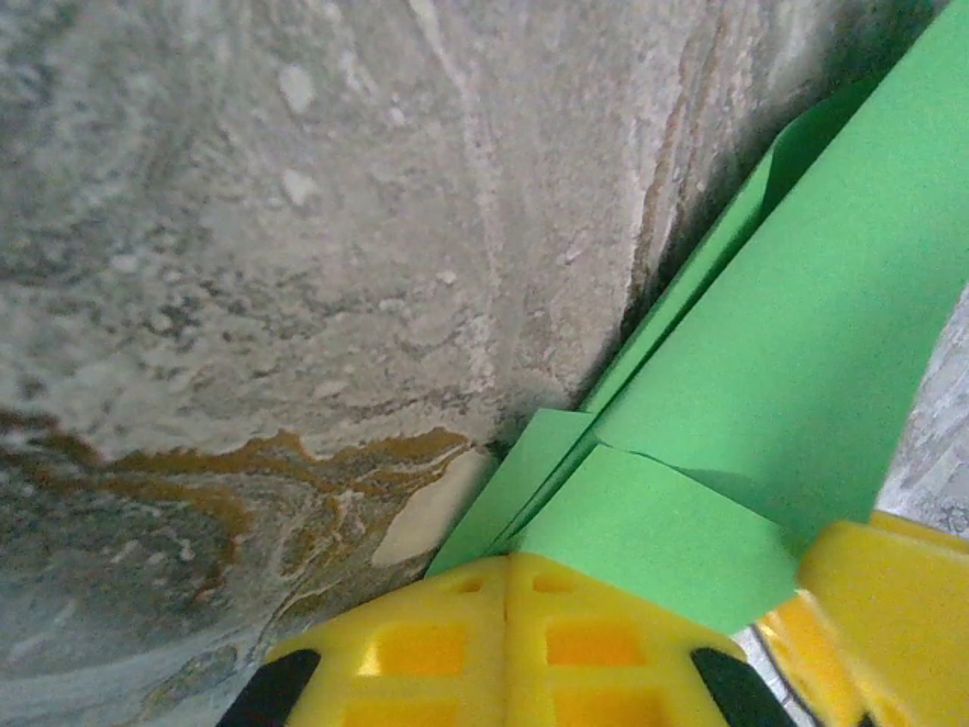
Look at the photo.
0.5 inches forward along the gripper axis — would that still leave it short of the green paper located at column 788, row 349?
yes
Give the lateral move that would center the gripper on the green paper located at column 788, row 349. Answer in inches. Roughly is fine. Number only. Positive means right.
2
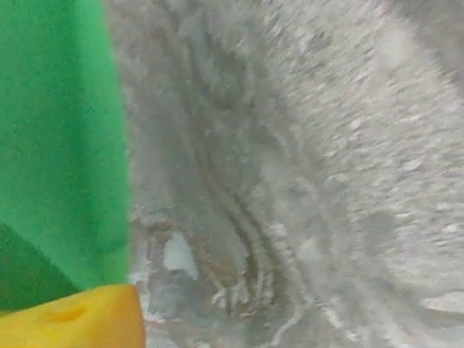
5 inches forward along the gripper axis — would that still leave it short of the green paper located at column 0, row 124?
no
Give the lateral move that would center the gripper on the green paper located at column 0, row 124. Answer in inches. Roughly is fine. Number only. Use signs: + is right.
-4
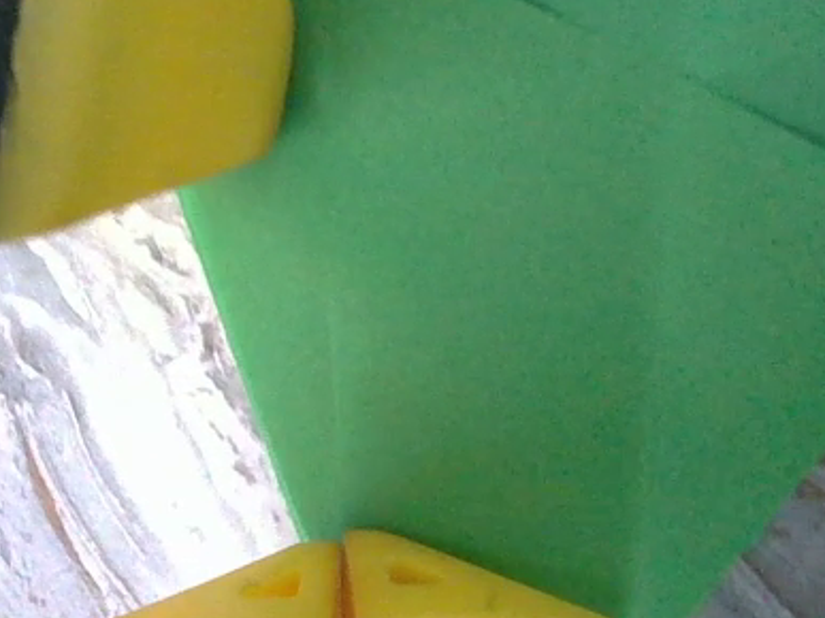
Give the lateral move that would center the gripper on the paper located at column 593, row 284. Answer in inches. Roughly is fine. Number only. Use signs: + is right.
1
